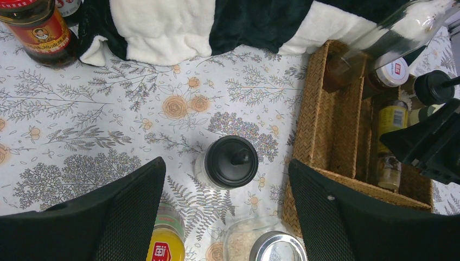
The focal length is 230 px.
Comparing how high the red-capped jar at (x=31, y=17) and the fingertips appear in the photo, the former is higher.
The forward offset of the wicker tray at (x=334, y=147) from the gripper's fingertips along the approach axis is 181 mm.
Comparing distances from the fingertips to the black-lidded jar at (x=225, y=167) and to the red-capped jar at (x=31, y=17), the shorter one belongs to the black-lidded jar.
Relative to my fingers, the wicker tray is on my right.
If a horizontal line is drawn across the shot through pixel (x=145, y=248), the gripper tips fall above it.
